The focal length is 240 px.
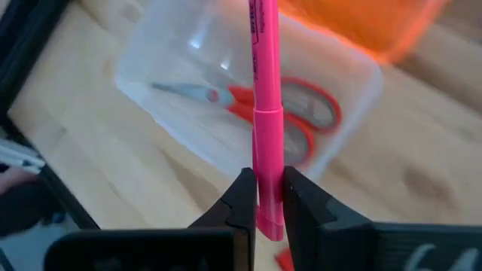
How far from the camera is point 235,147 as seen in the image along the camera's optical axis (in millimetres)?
234

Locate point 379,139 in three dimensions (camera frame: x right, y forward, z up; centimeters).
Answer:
(10.8, 19.7, -0.2)

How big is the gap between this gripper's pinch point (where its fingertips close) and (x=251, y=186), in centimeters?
2.7

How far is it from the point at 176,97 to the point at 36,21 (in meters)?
0.231

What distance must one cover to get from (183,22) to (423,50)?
0.736 ft

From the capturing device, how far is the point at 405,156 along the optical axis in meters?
0.190

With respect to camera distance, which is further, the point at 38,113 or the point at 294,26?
the point at 38,113

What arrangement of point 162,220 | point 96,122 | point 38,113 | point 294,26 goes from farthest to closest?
point 38,113 → point 96,122 → point 162,220 → point 294,26

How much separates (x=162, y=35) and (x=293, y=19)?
0.464 ft

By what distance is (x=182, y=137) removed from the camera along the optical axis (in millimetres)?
253

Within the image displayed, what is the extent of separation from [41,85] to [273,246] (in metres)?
0.359

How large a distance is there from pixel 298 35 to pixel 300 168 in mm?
120

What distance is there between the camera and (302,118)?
8.50 inches

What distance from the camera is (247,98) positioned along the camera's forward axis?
22.7 centimetres

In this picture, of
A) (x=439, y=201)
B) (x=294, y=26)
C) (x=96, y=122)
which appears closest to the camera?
(x=439, y=201)

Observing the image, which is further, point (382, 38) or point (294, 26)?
point (294, 26)

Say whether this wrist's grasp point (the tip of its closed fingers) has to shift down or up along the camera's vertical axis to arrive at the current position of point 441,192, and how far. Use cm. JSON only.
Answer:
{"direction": "down", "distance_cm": 2.3}

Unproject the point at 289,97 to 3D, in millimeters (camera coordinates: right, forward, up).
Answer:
(39, 221, 35)

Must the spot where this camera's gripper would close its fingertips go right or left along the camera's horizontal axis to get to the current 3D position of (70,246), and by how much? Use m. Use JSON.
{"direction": "left", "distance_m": 0.036}

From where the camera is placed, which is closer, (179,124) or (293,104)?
(293,104)

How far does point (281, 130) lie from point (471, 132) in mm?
172

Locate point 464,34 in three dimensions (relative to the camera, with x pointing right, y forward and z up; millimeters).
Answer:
(165, 184, 77)

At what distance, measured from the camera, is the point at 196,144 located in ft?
0.812

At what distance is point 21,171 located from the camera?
13.28 inches

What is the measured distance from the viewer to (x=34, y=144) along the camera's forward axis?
1.064 ft

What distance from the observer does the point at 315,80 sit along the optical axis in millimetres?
215

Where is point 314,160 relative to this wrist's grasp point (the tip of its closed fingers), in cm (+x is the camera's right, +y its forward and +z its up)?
(4.8, 10.2, -0.2)
